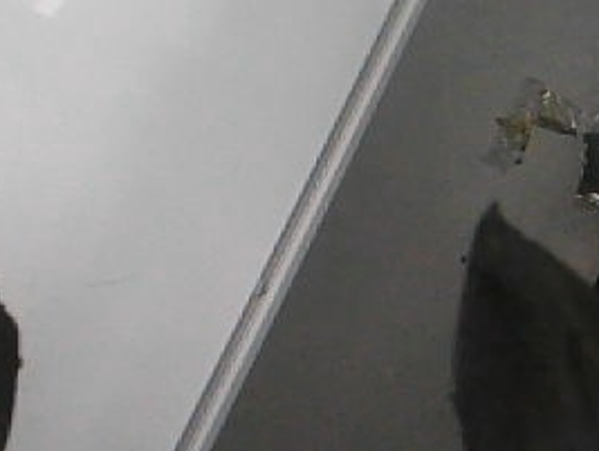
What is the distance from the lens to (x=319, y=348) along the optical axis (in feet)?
3.729

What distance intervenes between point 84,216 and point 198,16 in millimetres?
76

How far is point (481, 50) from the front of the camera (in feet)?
3.791

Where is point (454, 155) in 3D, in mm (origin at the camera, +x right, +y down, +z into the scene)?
(159, -72, 1146)

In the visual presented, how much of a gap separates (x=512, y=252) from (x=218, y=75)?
0.275 meters

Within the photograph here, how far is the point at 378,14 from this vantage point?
43.2 centimetres

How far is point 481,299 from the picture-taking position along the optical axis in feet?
0.381

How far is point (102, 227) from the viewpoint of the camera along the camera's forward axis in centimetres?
36.1

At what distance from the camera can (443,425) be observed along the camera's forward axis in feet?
3.674

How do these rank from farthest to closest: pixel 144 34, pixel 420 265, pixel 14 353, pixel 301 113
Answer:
pixel 420 265
pixel 301 113
pixel 144 34
pixel 14 353

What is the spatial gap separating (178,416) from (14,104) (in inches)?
5.89

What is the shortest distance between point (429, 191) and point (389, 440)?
0.246 m

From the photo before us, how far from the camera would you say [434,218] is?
1141 millimetres

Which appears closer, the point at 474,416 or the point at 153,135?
the point at 474,416

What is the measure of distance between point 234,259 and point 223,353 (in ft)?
0.134

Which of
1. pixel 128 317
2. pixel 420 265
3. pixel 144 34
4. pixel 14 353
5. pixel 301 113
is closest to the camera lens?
pixel 14 353

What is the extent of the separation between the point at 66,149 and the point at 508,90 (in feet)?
2.844

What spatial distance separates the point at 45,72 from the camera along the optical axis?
12.80 inches

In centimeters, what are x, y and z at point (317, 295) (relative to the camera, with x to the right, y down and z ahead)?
(1.8, 6.9, 114.2)

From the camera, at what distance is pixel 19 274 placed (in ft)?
1.125

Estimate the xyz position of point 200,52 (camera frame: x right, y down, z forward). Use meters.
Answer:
(-0.033, -0.058, 0.368)

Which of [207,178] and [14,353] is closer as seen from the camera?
[14,353]

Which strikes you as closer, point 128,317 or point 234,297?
point 128,317
